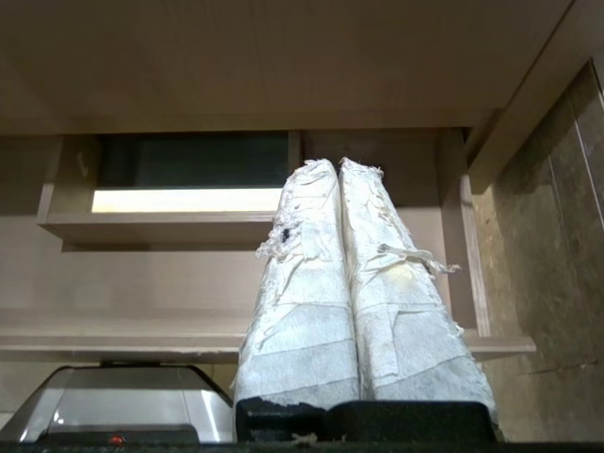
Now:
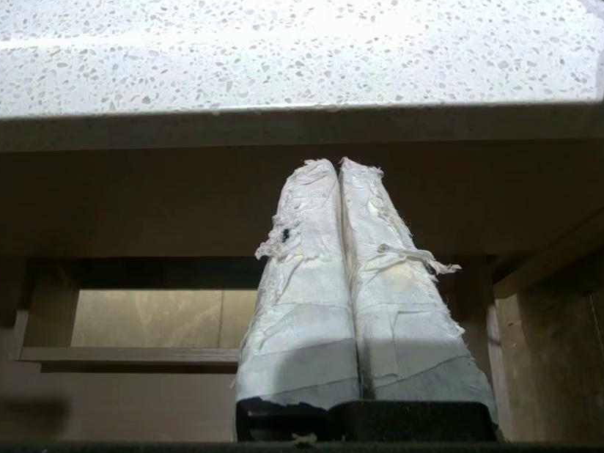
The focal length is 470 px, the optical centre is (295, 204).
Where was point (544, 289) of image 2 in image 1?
[514, 171]
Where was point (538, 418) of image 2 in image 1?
[509, 292]
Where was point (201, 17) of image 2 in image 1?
out of view
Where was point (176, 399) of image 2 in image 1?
[184, 271]
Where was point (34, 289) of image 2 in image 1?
[59, 166]
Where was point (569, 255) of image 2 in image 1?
[529, 117]
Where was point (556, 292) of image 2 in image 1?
[523, 168]
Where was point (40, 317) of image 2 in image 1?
[64, 193]
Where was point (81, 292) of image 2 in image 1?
[98, 189]
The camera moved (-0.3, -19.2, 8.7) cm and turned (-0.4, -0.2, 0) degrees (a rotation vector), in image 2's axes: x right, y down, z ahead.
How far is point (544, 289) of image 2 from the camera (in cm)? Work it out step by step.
Match in image 1: (514, 171)
Lens distortion: small
Without the rotation = (514, 171) rotated by (0.4, 0.2, 0) degrees = (516, 168)
Disparity in y = 168 − 289 = -121 px
Pixels from centre = 168 − 204 = -36 px
Depth = (focal length × move down − pixels from centre × move ahead) / disparity = (470 × (-19.2) − (-36) × 8.7) / (-121) = (-9024 − (-313.2)) / (-121) = -8710.8 / (-121) = 72.0 cm
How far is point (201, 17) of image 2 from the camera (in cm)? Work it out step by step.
Match in image 1: out of view, so can't triangulate
Estimated depth ≈ 27.1 cm
